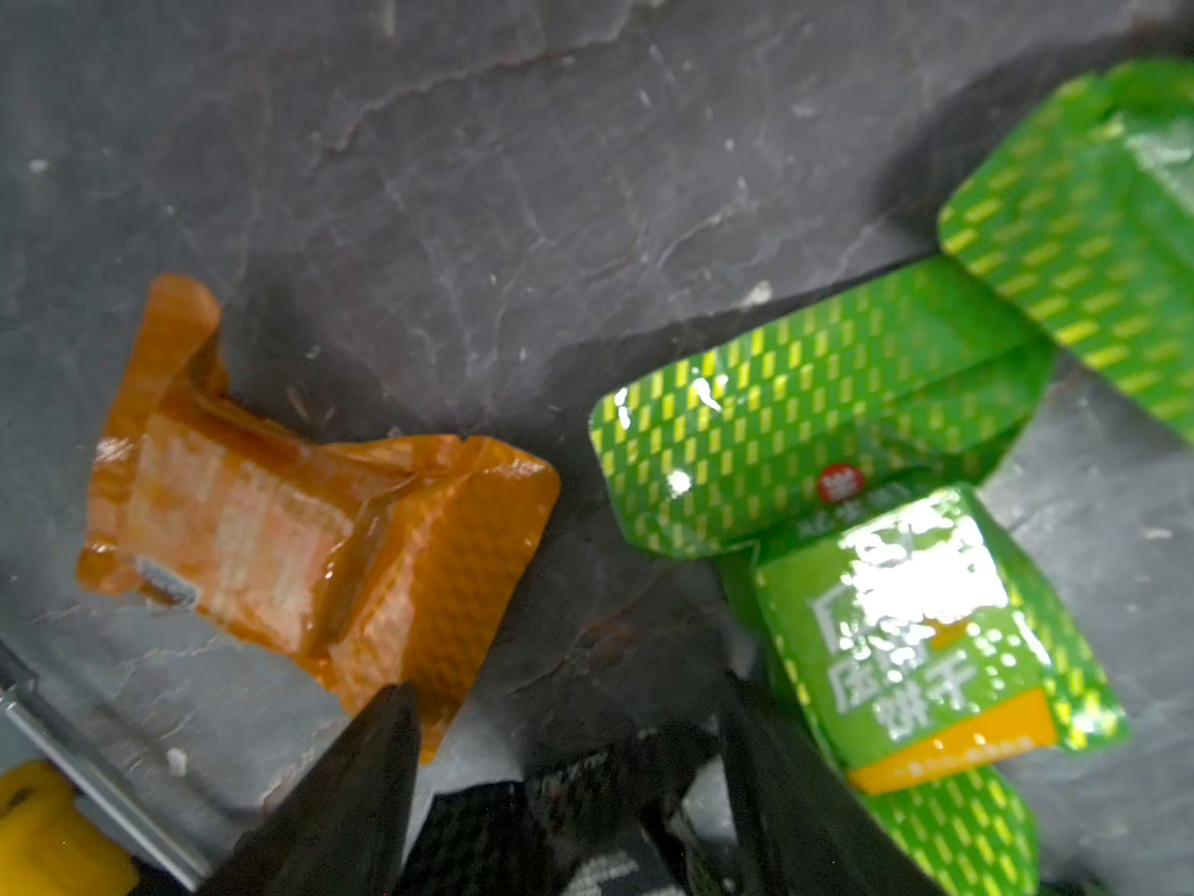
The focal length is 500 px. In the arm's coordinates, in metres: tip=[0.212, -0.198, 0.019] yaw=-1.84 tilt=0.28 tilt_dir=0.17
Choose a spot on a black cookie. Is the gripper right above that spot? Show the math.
Black cookie: pixel (574, 821)
Spot straight below the gripper: (566, 679)
Gap right in the picture: about 0.003 m
Gap up in the picture: about -0.021 m
Picture right, in the arm's axes = (cos(yaw), sin(yaw)) = (cos(-1.84), sin(-1.84)) = (-0.266, -0.964)
Picture up, in the arm's axes = (-sin(yaw), cos(yaw)) = (0.964, -0.266)
Move = gap right * picture right + gap up * picture up = 0.003 * (-0.266, -0.964) + (-0.021) * (0.964, -0.266) = (-0.021, 0.003) m
New position = tip + move = (0.212, -0.198) + (-0.021, 0.003) = (0.191, -0.195) m
Length of the move = sqrt((-0.021)^2 + 0.003^2) = 0.021 m
Lined up (within 0.02 m)? 0.021 >= 0.02, so no
